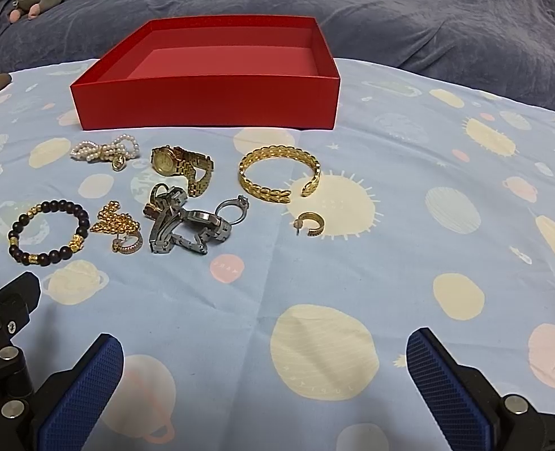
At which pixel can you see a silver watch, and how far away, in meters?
[185, 226], 0.214 meters

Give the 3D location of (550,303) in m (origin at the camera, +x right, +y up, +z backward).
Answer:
(0.188, -0.052, -0.180)

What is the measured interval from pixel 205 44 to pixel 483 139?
0.39 m

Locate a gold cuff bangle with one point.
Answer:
(279, 175)

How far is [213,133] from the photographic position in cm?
29.0

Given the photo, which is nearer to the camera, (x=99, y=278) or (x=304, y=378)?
(x=304, y=378)

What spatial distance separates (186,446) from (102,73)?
352 mm

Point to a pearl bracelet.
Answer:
[103, 150]

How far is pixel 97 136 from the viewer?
0.29 m

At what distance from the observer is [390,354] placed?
16.0 centimetres

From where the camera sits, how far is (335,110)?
0.28 m

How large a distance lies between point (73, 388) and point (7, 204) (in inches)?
9.09

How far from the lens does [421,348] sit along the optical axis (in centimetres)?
10.3

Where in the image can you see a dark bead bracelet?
[50, 232]

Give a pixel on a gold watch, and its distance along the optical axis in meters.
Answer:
(183, 164), 0.245 meters

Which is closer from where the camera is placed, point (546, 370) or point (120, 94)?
point (546, 370)

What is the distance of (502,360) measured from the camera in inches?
6.10

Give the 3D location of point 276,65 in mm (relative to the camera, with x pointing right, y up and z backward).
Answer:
(0, 199, -403)

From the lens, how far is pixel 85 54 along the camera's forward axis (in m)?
0.81

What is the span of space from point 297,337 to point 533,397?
14.3 cm

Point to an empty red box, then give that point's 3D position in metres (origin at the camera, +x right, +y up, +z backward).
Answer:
[208, 104], at (-0.058, 0.103, -0.280)

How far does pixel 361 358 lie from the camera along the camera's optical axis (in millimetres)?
159

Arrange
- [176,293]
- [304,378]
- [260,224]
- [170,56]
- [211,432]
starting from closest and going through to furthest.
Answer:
[211,432] → [304,378] → [176,293] → [260,224] → [170,56]
